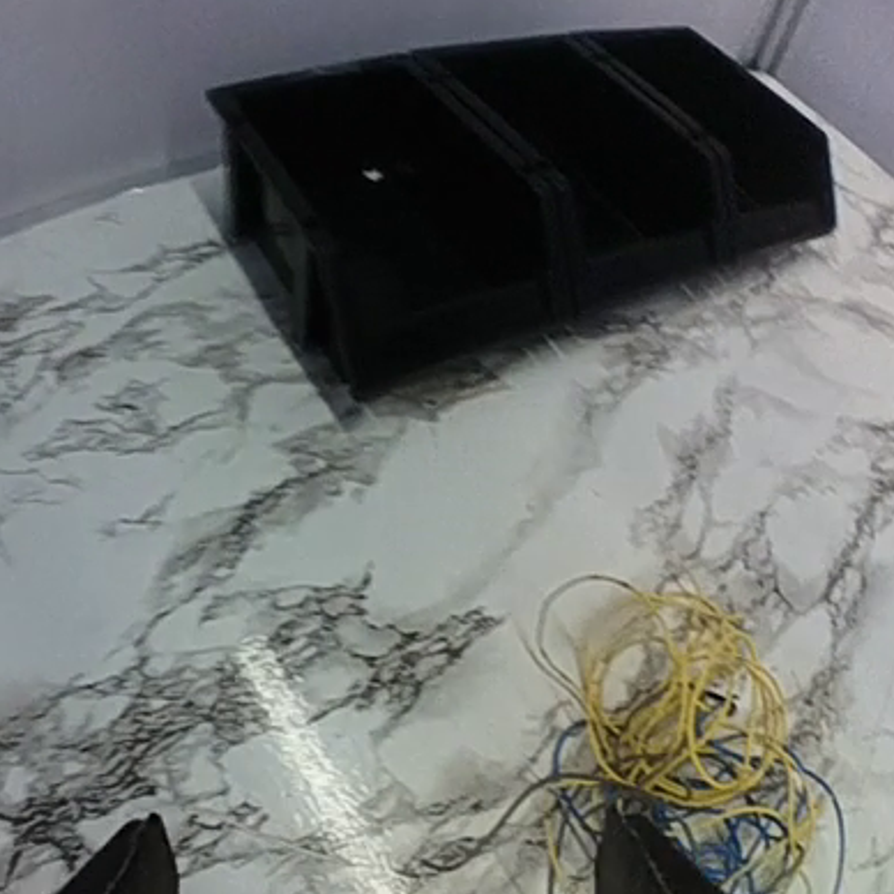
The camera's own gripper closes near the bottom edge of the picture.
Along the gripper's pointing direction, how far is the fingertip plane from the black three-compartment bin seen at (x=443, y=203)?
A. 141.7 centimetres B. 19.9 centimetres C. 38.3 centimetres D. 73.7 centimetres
C
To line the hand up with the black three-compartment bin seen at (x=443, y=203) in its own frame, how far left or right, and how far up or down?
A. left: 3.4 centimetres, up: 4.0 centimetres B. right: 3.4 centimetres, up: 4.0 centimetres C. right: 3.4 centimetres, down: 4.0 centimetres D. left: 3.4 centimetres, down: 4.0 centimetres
B
